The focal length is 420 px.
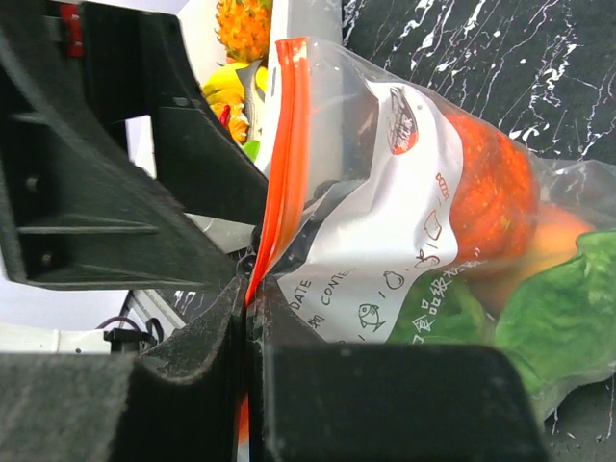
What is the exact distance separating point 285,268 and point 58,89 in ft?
0.310

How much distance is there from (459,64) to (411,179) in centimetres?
34.7

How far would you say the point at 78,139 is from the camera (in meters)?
0.129

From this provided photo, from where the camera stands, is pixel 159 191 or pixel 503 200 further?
pixel 503 200

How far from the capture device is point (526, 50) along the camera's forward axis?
1.291 ft

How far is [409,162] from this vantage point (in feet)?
0.504

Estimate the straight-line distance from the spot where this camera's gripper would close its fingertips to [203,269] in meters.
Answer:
0.018

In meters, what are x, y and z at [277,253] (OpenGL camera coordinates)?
(-0.010, -0.007, -0.137)

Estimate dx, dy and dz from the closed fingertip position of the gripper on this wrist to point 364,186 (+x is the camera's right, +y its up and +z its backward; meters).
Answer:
(0.041, 0.035, -0.003)

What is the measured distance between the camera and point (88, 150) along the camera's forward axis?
131mm

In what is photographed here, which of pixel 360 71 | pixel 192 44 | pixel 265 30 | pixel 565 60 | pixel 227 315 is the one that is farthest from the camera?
pixel 192 44

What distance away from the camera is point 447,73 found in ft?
1.467

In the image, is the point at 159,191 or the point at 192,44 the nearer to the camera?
the point at 159,191

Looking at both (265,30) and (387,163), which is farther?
(265,30)

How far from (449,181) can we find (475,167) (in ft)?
0.056

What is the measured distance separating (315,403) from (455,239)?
0.466ft

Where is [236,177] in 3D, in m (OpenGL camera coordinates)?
(-0.037, 0.027, -0.209)

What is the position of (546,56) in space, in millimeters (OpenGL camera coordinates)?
(206, 152, -380)

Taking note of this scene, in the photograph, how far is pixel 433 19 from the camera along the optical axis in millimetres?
484

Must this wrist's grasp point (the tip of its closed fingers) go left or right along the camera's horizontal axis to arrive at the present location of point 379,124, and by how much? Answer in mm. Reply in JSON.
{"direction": "right", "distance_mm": 47}

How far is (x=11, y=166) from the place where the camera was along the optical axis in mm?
130

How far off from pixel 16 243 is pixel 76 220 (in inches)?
0.82

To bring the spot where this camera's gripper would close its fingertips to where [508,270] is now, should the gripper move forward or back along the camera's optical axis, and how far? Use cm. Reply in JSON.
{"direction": "forward", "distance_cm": 4.6}

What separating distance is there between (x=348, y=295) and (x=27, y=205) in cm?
12.0

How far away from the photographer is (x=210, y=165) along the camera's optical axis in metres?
0.209

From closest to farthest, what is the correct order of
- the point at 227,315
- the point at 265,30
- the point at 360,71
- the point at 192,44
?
the point at 227,315, the point at 360,71, the point at 265,30, the point at 192,44

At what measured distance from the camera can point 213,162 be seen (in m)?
0.208
